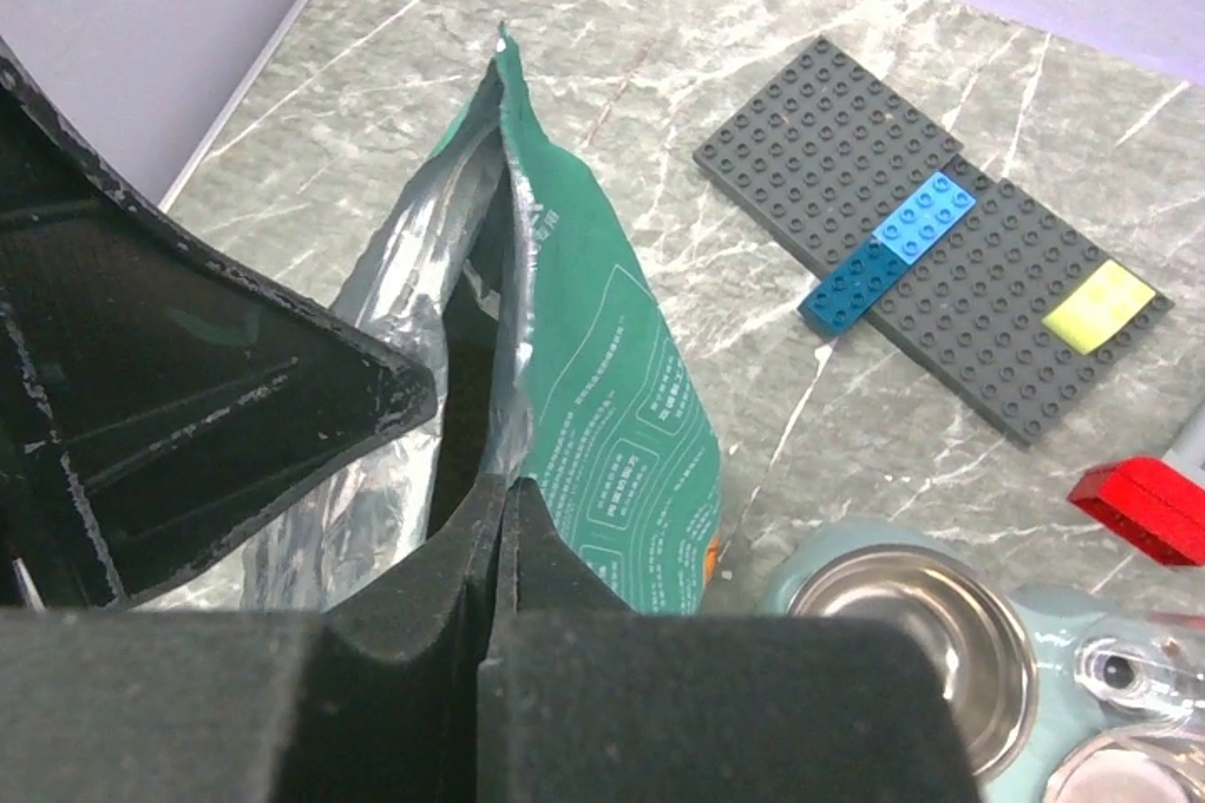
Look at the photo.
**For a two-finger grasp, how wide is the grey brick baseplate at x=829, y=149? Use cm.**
Around 13.1 cm

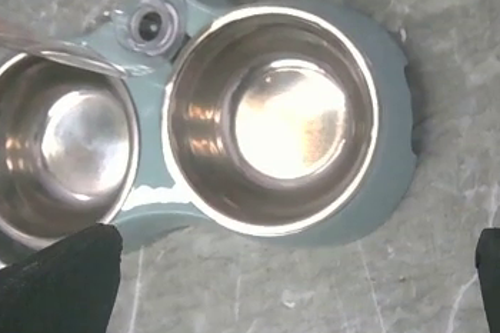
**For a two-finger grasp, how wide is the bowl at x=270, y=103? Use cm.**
Around 12.9 cm

